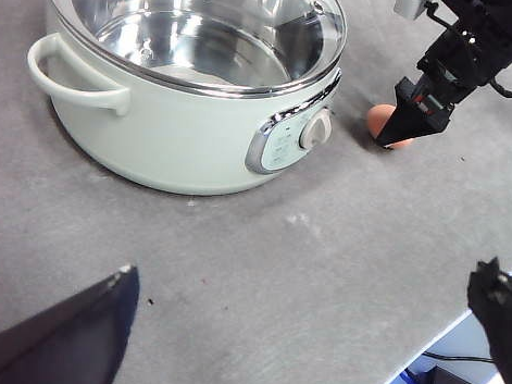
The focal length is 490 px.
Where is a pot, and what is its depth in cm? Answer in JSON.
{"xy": [249, 28], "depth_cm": 50.6}
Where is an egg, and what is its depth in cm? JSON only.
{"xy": [377, 115], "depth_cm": 55.0}
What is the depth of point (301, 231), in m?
0.457
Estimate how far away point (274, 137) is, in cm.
39.0
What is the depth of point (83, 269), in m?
0.375
